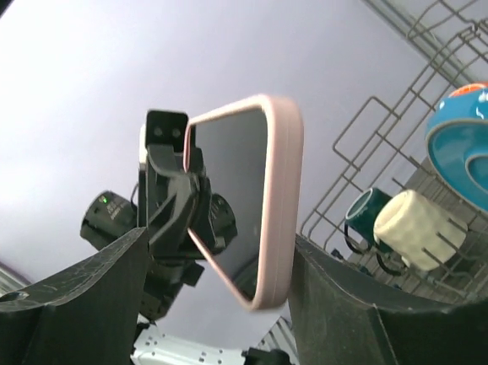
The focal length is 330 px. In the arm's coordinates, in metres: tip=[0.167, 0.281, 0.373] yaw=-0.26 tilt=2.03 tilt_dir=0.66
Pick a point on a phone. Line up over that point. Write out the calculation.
Phone: at (248, 141)
Where the gripper would land: (217, 245)
Offset right in the picture: about 0.041 m
Offset up in the picture: about -0.027 m (as if seen from straight overhead; perspective puts the point's pixel above the landing spot)
Picture right, in the arm's axes = (cos(yaw), sin(yaw)) = (cos(-0.26), sin(-0.26)) = (0.966, -0.257)
Picture up, in the arm's axes = (-sin(yaw), cos(yaw)) = (0.257, 0.966)
Move = offset right * picture right + offset up * picture up = 0.041 * (0.966, -0.257) + (-0.027) * (0.257, 0.966) = (0.033, -0.037) m
Goal = tip + move = (0.167, 0.281) + (0.033, -0.037) = (0.200, 0.244) m
Distance to move = sqrt(0.033^2 + (-0.037)^2) = 0.050 m
Lined up before moving (within 0.02 m)? 0.050 >= 0.02, so no
